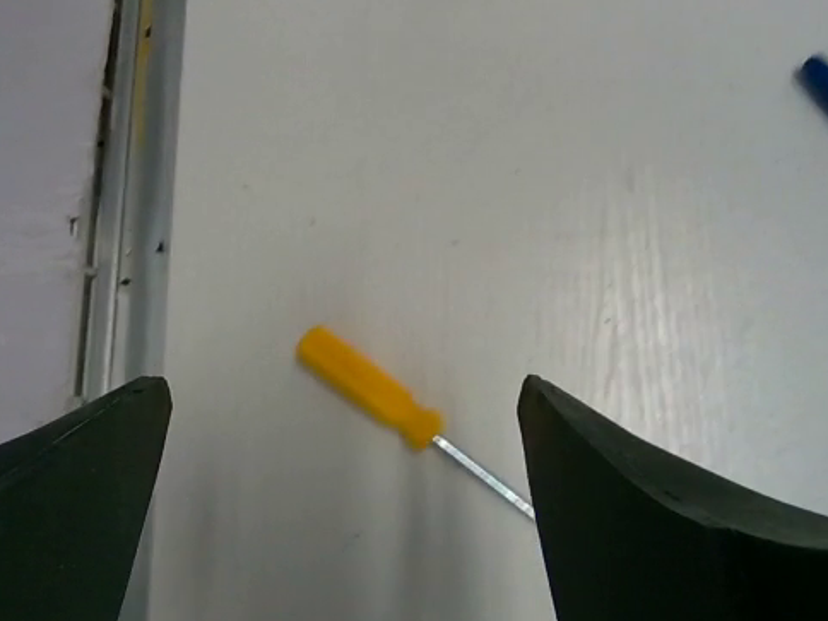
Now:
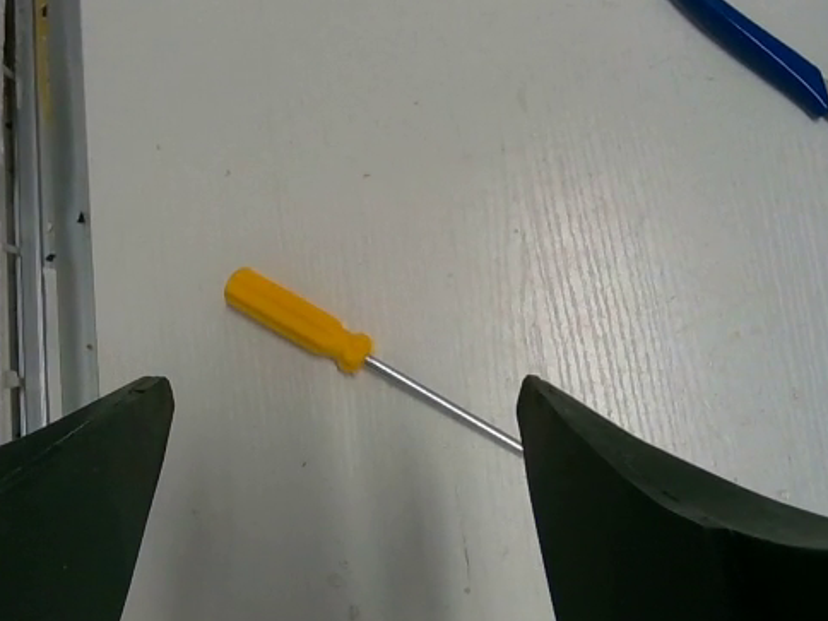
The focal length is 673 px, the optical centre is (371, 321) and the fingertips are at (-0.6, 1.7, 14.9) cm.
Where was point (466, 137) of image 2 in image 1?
[564, 215]
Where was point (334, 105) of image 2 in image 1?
[429, 165]
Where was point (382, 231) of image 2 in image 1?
[464, 305]
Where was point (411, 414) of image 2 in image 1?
[472, 500]
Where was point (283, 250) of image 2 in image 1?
[360, 311]
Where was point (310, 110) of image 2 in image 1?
[404, 167]
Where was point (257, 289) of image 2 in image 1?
[329, 350]
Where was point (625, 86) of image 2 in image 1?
[744, 179]
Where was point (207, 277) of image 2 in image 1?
[281, 331]
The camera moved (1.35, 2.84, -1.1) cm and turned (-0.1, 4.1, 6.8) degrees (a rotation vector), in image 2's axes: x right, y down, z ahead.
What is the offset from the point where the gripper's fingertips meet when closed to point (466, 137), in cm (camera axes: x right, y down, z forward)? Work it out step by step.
Same point in image 1: (564, 215)
Lens distortion: small
Without the rotation = (564, 215) rotated by (0.1, -4.1, -6.8) degrees = (499, 197)
Disparity in y = 197 - 137 = 60 px
Pixels from centre = 197 - 321 = -124 px
Depth = (focal length × move down - pixels from centre × move ahead) / disparity = (673 × 2.84 - (-124) × (-1.1)) / 60 = (1911.32 - 136.4) / 60 = 1774.92 / 60 = 29.6 cm
Right of the camera = (x - centre x) × depth / focal length = (466 - 371) × 29.6 / 673 = 4.2 cm
Down from the camera = (y - centre y) × depth / focal length = (137 - 321) × 29.6 / 673 = -8.1 cm
From the fingertips = (right, down, depth) - fingertips = (4.2, -8.1, 29.6) - (-0.6, 1.7, 14.9) = (4.8, -9.8, 14.7) cm
Would the fingertips close on that exact spot? no
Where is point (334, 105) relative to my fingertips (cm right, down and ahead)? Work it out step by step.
Same point in image 1: (429, 165)
Lens distortion: small
Without the rotation = (429, 165) rotated by (0.1, -4.1, -6.8) degrees = (362, 161)
Disparity in y = 161 - 105 = 56 px
Pixels from centre = 161 - 321 = -160 px
Depth = (focal length × move down - pixels from centre × move ahead) / disparity = (673 × 2.84 - (-160) × (-1.1)) / 56 = (1911.32 - 176) / 56 = 1735.32 / 56 = 31.0 cm
Right of the camera = (x - centre x) × depth / focal length = (334 - 371) × 31.0 / 673 = -1.7 cm
Down from the camera = (y - centre y) × depth / focal length = (105 - 321) × 31.0 / 673 = -9.9 cm
From the fingertips = (right, down, depth) - fingertips = (-1.7, -9.9, 31.0) - (-0.6, 1.7, 14.9) = (-1.1, -11.6, 16.1) cm
Would the fingertips close on that exact spot? no
